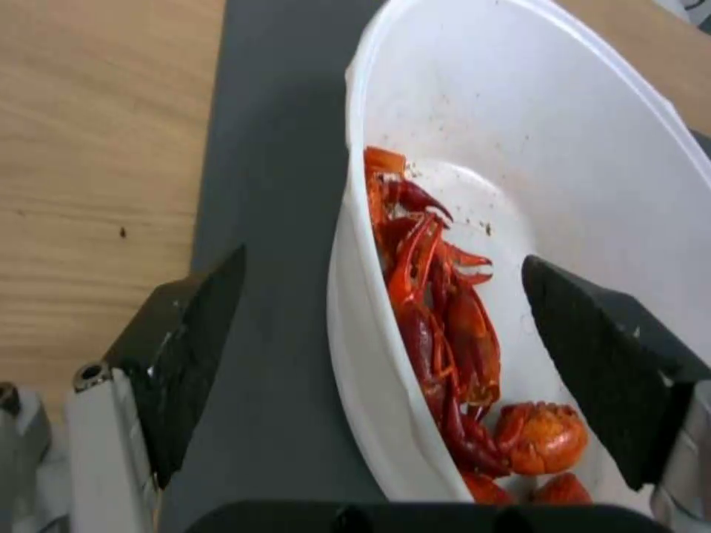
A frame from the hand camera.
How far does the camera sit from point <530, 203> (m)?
0.255 m

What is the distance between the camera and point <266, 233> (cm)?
19.8 cm

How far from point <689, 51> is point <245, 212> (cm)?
75.1 cm

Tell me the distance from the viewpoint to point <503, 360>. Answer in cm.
21.7 cm

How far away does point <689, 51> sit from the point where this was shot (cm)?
57.9 cm

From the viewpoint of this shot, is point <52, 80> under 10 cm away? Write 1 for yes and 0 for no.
0

